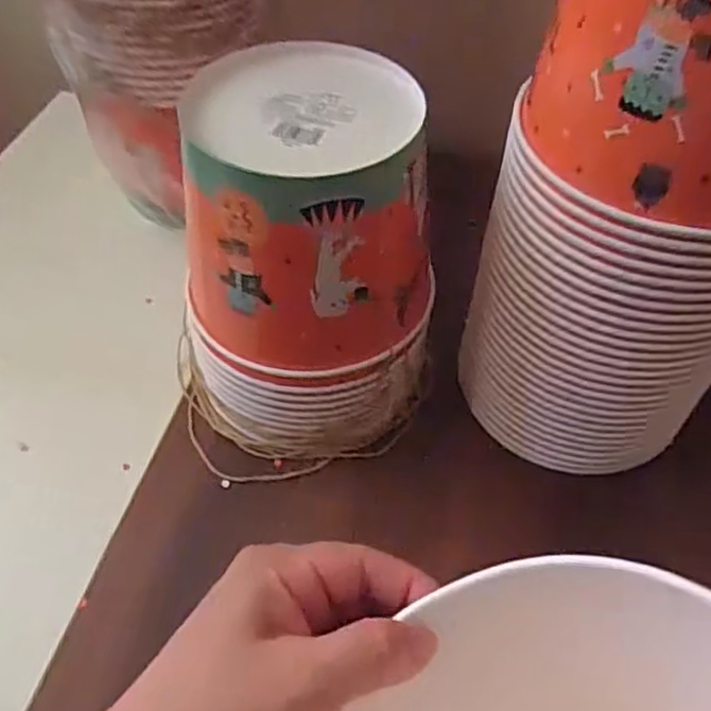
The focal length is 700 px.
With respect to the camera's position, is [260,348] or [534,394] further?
[534,394]

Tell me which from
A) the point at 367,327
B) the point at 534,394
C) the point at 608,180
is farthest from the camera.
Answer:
the point at 534,394

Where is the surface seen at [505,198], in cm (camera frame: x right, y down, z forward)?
(8.8, -9.1, 41.0)

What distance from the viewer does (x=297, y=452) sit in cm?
48.2

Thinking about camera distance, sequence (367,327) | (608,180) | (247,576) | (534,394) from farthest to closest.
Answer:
(534,394), (367,327), (608,180), (247,576)

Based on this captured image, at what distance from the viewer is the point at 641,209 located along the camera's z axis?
32.2 cm

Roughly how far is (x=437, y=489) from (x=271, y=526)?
0.117 meters

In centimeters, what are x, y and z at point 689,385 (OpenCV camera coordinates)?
(21.4, 1.9, 45.1)

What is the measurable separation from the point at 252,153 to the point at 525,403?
25.1 cm

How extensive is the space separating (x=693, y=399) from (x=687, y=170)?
0.218 metres

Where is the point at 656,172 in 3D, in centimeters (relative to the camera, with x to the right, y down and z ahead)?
(13.2, -8.0, 30.8)

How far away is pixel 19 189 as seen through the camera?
2.090ft

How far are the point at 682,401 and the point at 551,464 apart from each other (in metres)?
0.095

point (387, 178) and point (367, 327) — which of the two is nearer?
point (387, 178)

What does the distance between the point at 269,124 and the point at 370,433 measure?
0.212 m

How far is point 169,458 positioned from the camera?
48.4 centimetres

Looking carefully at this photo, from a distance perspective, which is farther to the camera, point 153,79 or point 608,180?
point 153,79

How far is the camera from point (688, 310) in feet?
1.229

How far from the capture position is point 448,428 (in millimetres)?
508

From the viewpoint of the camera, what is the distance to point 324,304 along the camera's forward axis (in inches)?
15.41

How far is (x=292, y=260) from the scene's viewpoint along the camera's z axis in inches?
14.38

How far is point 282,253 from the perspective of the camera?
36.3 cm

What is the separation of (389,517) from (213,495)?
0.119 m
